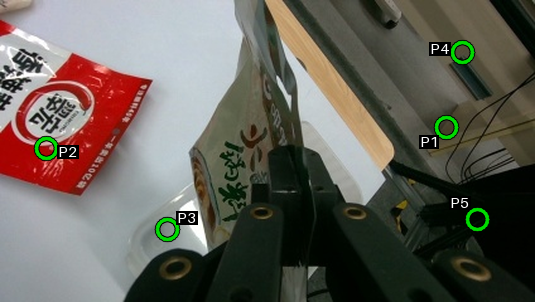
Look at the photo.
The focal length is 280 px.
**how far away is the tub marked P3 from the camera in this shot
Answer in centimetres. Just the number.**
31.0

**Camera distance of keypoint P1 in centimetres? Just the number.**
159.4

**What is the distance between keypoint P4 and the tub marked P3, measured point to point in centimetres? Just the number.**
138.9

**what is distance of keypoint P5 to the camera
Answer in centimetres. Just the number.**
106.4

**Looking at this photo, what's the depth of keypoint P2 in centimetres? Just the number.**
27.6

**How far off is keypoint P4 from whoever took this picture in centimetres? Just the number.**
117.4

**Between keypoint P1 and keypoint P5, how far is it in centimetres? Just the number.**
70.4

